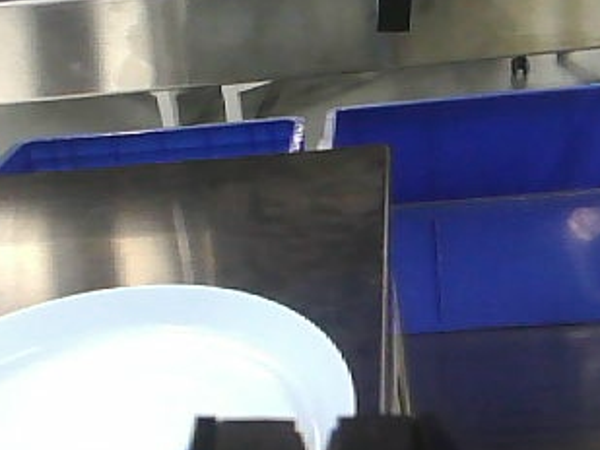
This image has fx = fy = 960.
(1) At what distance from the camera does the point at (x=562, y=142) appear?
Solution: Depth: 123.5 cm.
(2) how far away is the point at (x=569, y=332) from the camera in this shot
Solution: Roughly 113.3 cm.
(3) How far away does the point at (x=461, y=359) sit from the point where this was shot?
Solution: The depth is 112.0 cm.
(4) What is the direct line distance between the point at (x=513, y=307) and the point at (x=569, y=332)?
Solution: Estimated: 7.6 cm.
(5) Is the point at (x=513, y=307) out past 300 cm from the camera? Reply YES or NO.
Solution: NO.
